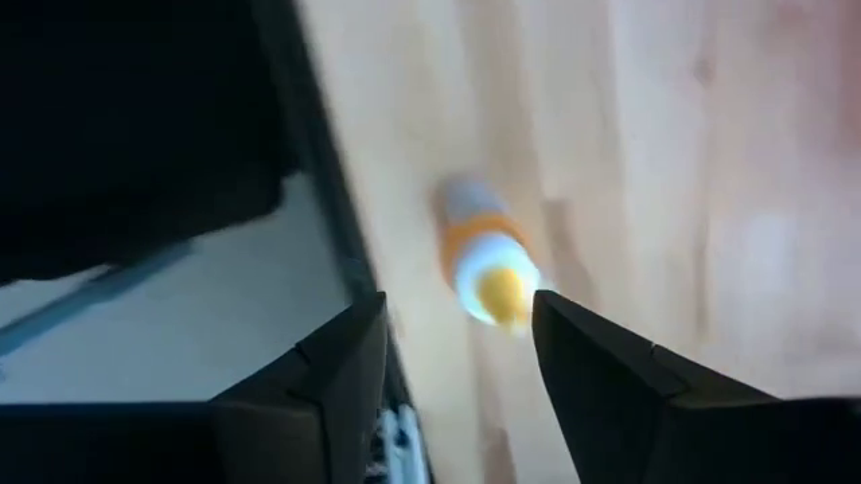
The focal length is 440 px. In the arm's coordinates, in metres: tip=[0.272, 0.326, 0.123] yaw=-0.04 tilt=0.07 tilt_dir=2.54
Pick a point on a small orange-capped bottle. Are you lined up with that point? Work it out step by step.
Small orange-capped bottle: at (482, 264)
Spot straight below the gripper: (467, 262)
Offset right in the image ≈ 0.005 m
Offset up in the image ≈ 0.000 m
Image right, in the arm's axes = (cos(yaw), sin(yaw)) = (cos(-0.04), sin(-0.04)) = (0.999, -0.040)
Image up, in the arm's axes = (-sin(yaw), cos(yaw)) = (0.040, 0.999)
Move = offset right × image right + offset up × image up = 0.005 × (0.999, -0.040) + 0.000 × (0.040, 0.999) = (0.005, 0.000) m
Goal = tip + move = (0.272, 0.326) + (0.005, 0.000) = (0.277, 0.326) m
Distance to move = √(0.005² + 0.000²) = 0.005 m
Lined up (within 0.02 m)? 0.005 < 0.02, so yes
